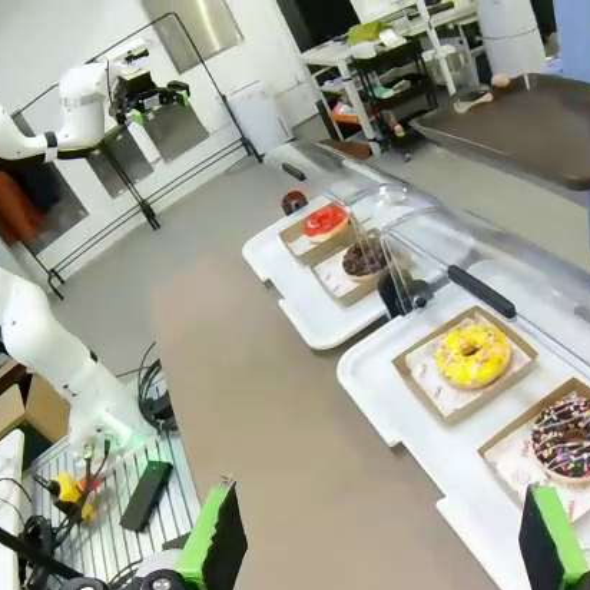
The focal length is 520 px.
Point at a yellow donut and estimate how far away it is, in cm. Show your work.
Pixel: (473, 354)
Edges: (438, 368), (508, 344)
Size in the image = √((508 − 438)² + (368 − 344)²) = 74 px
Actual size ≈ 9.4 cm
Depth = focal length × actual size ÷ size in the image = 520 × 9.4 ÷ 74 = 66.1 cm
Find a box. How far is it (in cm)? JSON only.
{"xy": [453, 404], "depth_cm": 63.2}
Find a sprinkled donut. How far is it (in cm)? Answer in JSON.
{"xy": [577, 430], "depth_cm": 51.0}
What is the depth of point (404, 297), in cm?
72.0
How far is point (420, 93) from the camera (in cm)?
303.3
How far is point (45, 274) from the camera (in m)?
3.736
